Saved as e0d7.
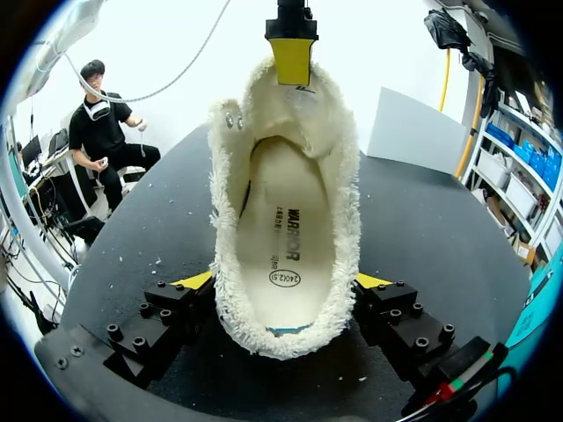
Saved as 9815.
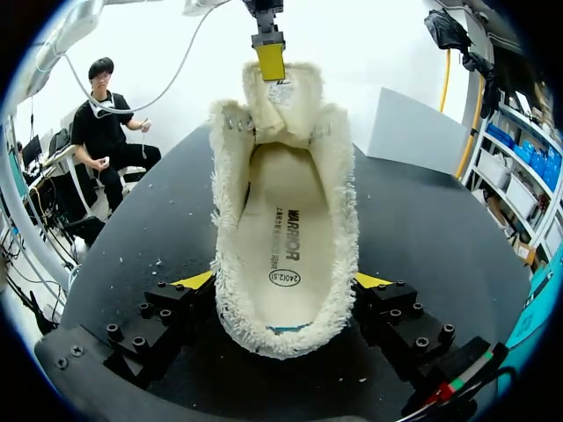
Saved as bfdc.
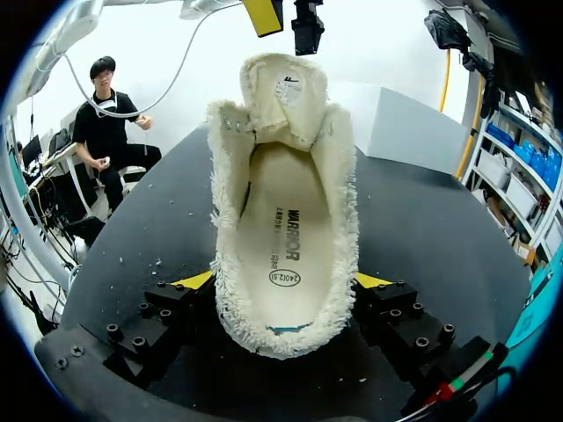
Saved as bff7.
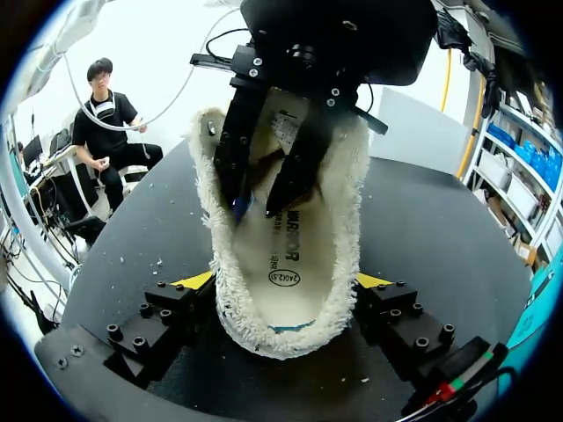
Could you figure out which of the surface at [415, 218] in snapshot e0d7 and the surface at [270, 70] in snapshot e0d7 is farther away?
The surface at [415, 218] in snapshot e0d7.

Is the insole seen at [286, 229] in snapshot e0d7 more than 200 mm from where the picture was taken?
No.

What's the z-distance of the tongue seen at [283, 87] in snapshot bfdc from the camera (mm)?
129 mm.

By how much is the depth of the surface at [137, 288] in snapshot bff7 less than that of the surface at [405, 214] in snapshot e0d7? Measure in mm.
87 mm.

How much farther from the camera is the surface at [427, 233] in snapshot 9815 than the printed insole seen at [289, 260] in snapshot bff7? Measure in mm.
47 mm.

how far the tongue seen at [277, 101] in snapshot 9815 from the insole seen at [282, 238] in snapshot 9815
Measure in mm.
105 mm.

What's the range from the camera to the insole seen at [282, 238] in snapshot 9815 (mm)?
116 mm.

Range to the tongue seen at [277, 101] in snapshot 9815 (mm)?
131 mm.

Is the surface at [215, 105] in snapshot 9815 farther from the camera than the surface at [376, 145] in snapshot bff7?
No.

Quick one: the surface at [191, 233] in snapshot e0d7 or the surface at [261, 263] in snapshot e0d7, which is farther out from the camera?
The surface at [191, 233] in snapshot e0d7.

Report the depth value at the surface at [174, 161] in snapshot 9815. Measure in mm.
264 mm.

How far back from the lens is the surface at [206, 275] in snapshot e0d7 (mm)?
94 mm.

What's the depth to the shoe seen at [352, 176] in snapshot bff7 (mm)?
95 mm.

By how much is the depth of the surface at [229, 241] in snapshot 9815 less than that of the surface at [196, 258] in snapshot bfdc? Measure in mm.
37 mm.

